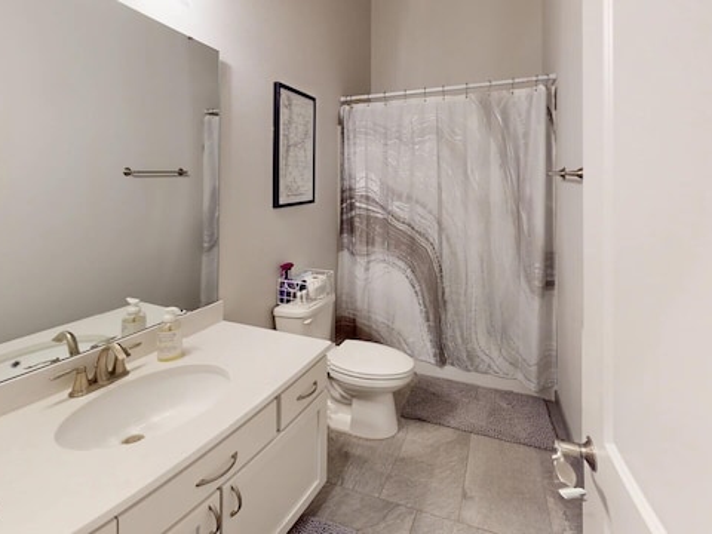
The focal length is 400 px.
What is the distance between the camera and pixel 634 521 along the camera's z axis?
19.9 inches

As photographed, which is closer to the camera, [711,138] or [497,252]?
[711,138]

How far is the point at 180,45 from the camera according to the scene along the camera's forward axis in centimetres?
147

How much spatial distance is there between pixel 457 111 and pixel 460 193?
1.64 feet

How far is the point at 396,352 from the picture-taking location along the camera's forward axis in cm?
217

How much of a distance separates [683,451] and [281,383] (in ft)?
3.25

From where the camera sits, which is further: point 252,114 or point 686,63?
point 252,114

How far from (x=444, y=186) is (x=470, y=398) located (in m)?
1.36

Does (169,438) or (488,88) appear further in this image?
(488,88)

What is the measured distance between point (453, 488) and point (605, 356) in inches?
55.6

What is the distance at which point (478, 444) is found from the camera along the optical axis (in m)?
2.07

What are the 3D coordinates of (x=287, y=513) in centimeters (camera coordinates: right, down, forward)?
(-23, 82, 133)

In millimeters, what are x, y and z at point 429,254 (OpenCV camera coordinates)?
(489, -84, 2635)

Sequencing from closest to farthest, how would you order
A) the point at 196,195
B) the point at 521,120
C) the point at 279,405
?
the point at 279,405
the point at 196,195
the point at 521,120

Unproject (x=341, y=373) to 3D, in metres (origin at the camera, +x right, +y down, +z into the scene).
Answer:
(-0.07, 0.53, 1.99)

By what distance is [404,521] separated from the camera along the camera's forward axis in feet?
5.20

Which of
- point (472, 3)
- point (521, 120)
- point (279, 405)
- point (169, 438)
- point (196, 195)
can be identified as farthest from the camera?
point (472, 3)

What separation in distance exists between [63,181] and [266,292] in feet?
3.47

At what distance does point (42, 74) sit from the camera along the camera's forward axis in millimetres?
1076

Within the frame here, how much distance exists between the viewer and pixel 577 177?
1.62 m

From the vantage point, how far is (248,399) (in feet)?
3.65

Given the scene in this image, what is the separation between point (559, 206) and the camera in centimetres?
219

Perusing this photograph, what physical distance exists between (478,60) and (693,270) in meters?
3.16
